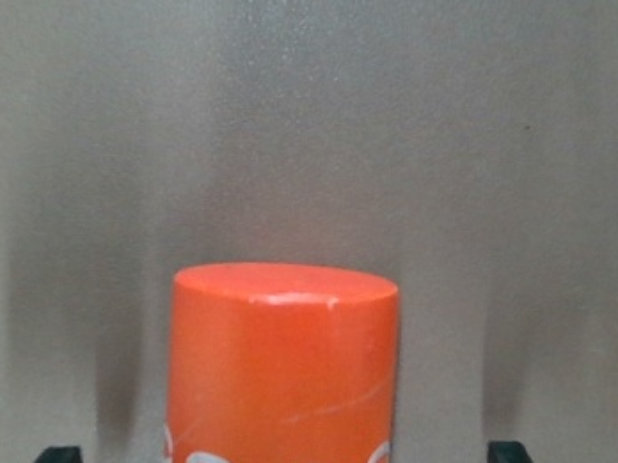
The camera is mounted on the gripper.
Q1. From the camera, how far is point 128,29?
A1. about 16.1 centimeters

Q2. Camera-to-point 224,458 range?
A2. about 12.8 centimeters

Q3. is point 562,318 further away than 20 centimeters from cam
Answer yes or no.
A3. no

Q4. Measure how far point 341,180 and point 224,458 are from each other.
A4. about 6.7 centimeters

Q5. Give an estimate of the distance between point 82,318 and point 128,29.
A5. about 6.9 centimeters

Q6. Tell me how far it is between point 496,321 and point 508,309.
A6. about 0.4 centimeters

